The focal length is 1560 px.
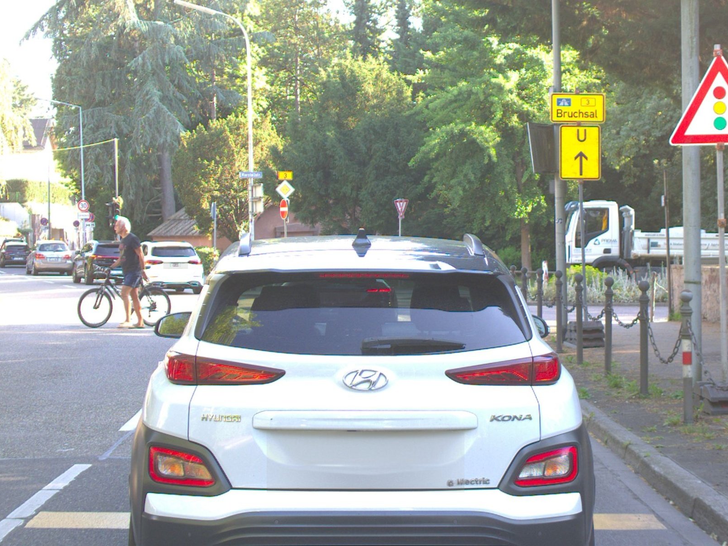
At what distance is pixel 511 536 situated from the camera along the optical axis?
541 cm

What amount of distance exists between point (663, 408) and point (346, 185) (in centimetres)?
4748

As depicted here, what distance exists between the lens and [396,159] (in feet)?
193

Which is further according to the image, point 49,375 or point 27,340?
point 27,340

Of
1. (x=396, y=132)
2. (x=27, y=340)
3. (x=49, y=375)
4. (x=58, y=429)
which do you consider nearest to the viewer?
(x=58, y=429)

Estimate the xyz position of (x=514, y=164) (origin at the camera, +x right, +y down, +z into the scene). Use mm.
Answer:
(5452, -3901, 56554)

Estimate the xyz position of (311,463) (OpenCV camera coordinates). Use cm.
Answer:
(-18, 66, 541)

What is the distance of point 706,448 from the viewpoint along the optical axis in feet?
35.6

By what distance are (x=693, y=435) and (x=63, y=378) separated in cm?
828

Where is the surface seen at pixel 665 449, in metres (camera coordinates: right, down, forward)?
(2.08, 1.21, 10.76)

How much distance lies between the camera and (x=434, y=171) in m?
60.1

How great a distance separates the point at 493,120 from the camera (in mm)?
57723

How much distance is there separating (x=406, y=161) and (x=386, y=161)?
763 mm

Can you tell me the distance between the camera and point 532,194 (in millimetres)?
57613

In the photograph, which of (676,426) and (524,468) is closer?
(524,468)

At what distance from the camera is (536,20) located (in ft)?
80.4

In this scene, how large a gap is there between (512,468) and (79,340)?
18.2 meters

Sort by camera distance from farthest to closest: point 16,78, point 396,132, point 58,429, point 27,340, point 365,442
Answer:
point 396,132 → point 16,78 → point 27,340 → point 58,429 → point 365,442

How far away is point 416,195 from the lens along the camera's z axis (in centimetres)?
5795

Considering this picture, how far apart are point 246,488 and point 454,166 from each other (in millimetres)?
54026

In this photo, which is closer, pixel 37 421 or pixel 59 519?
pixel 59 519

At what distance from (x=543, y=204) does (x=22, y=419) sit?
1769 inches

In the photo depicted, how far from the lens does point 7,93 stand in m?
34.8
